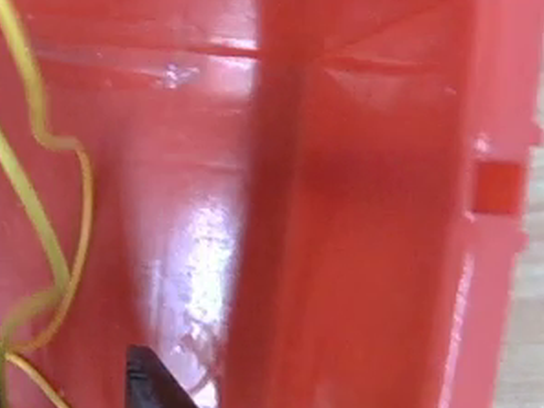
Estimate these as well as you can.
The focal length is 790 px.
Query: What's the depth to the point at (405,386) (mm)?
Result: 119 mm
Query: between the point at (65,238) and the point at (511,357) which is further from camera
Result: the point at (511,357)
Query: What's the straight distance from the point at (511,357) over to the point at (207,209) (mm)?
Result: 81 mm
